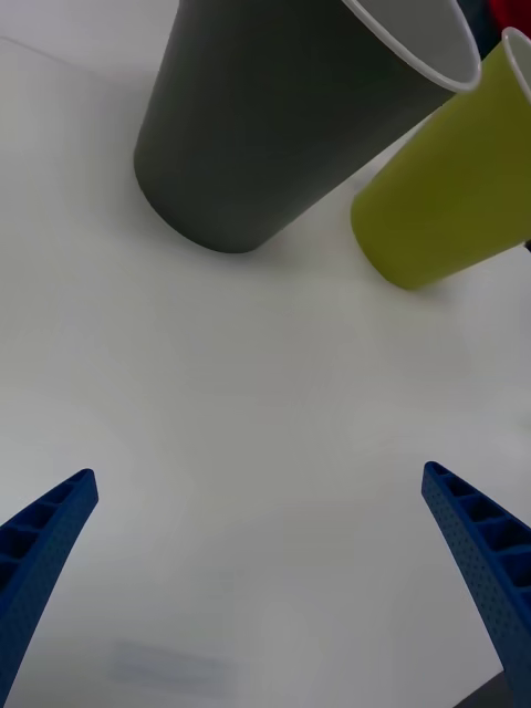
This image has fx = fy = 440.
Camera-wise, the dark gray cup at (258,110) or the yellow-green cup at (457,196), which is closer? dark gray cup
